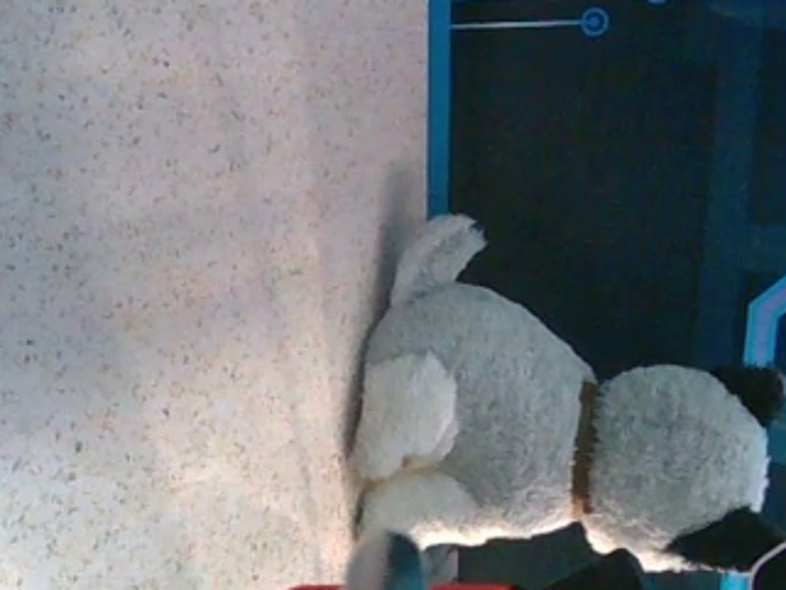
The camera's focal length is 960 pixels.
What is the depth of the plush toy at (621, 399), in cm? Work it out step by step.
Physical size ≈ 22.5 cm
Edges: (366, 372), (773, 416)
Apparent size = sqrt((773 - 366)^2 + (416 - 372)^2) = 409 px
Depth = focal length * physical size / apparent size = 960 * 22.5 / 409 = 52.8 cm
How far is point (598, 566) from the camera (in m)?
0.20
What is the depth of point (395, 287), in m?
0.55
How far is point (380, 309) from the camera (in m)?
0.56
